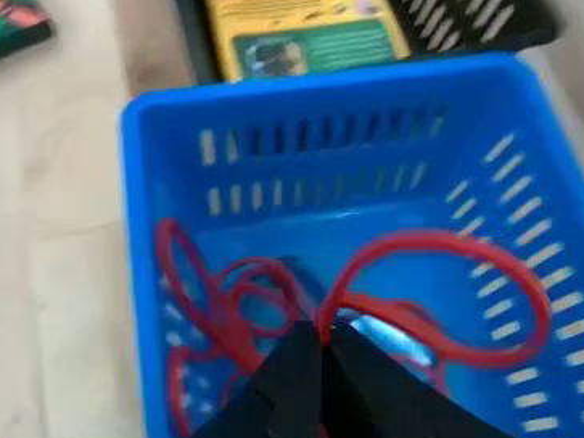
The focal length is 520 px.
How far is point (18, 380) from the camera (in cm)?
16.2
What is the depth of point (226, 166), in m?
0.158
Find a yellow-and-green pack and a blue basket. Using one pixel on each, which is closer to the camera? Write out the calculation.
Yellow-and-green pack: at (303, 18), depth ≈ 20.6 cm
Blue basket: at (295, 166), depth ≈ 16.4 cm
Depths: 16.4 < 20.6
Answer: blue basket
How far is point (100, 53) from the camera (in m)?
0.213
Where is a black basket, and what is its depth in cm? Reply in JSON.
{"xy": [470, 7], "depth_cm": 18.4}
